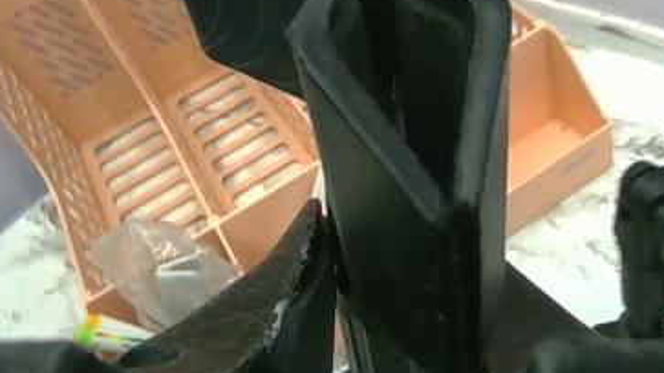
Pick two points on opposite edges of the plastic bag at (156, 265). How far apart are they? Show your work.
Actual span ≈ 4.0 cm
Opposite edges: (123, 293), (191, 238)
Span in the image = √((191 − 123)² + (293 − 238)²) = 87 px
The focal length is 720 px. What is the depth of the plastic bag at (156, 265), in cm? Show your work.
Distance = focal length × actual span ÷ span in the image = 720 × 4.0 ÷ 87 = 33.1 cm
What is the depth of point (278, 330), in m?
0.083
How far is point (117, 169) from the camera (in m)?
0.594
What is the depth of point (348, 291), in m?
0.116
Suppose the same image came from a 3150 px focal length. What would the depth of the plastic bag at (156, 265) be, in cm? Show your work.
Distance = focal length × actual span ÷ span in the image = 3150 × 4.0 ÷ 87 = 144.8 cm
